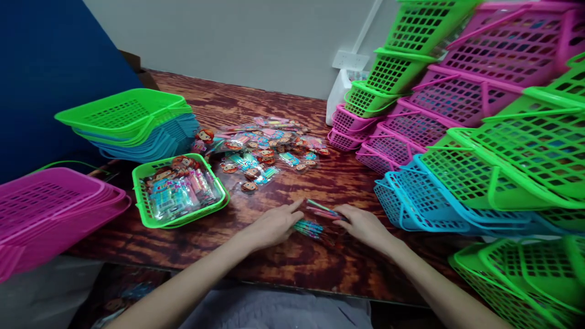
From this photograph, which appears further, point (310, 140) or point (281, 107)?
point (281, 107)

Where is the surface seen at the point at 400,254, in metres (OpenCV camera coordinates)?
(0.193, 0.206, 0.244)

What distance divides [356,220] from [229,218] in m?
0.301

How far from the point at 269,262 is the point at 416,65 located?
26.21 inches

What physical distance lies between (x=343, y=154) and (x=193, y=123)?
0.569 meters

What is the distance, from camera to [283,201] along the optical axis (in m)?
0.414

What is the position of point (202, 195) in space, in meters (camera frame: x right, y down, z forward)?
(-0.187, 0.092, 0.312)

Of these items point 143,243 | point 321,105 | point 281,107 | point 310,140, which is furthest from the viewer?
point 321,105

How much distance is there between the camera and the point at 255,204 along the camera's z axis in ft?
1.296

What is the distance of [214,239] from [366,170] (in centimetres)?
56.6

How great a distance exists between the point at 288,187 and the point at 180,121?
387mm

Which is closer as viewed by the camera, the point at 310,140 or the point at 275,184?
the point at 275,184

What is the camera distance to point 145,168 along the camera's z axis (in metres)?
0.333

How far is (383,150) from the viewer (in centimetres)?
49.6

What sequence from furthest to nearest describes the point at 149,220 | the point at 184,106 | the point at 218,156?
the point at 218,156, the point at 184,106, the point at 149,220

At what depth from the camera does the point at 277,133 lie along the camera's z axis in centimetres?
58.7

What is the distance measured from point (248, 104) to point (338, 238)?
911 mm

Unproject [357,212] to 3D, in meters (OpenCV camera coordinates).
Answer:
(0.152, 0.142, 0.315)

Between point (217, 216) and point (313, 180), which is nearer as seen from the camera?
point (217, 216)

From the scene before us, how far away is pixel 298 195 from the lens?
1.421ft

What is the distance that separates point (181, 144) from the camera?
1.385 ft

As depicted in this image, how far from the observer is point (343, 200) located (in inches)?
17.53

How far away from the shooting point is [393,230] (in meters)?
0.403
